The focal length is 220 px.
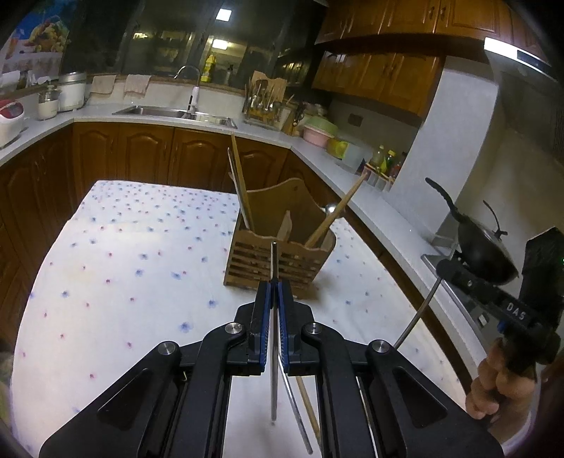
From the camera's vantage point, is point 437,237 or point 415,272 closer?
point 415,272

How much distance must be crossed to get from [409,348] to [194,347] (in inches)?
17.69

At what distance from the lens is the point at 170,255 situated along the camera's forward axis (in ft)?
1.18

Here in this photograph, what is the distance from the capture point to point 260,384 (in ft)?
0.75

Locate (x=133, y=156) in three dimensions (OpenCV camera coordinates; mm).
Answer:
(-821, -444, 1046)

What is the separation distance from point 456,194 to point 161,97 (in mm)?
1923

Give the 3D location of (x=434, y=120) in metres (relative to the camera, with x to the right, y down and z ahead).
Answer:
(0.732, -0.501, 0.679)

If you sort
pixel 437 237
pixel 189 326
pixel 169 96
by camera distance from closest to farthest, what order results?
pixel 189 326, pixel 437 237, pixel 169 96

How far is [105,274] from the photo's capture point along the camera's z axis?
269 mm

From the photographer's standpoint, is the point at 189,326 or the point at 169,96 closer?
the point at 189,326

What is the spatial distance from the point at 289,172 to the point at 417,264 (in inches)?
36.42

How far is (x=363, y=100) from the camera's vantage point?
1128 millimetres

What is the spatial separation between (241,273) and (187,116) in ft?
4.39

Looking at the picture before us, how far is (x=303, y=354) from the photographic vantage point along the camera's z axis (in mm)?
71

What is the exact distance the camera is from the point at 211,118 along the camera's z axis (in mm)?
1315

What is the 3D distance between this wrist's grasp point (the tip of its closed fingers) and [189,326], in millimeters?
202

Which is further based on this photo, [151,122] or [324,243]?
[151,122]

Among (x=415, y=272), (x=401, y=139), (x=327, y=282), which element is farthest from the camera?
(x=401, y=139)

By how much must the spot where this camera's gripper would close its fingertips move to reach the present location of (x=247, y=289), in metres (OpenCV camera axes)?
(-0.040, 0.063, 0.229)

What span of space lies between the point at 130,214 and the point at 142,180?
948mm

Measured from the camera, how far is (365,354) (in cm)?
6.8

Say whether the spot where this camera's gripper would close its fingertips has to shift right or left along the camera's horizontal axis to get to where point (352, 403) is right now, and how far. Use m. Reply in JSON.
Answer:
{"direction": "right", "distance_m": 0.023}

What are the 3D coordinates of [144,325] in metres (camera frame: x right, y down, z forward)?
(-0.173, 0.127, 0.240)

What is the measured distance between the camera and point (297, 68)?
1.55 metres

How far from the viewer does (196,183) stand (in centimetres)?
128.0

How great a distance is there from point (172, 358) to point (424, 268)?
67.1cm

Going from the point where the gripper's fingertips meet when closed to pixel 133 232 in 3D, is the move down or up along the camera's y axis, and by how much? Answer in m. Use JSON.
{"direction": "up", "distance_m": 0.034}
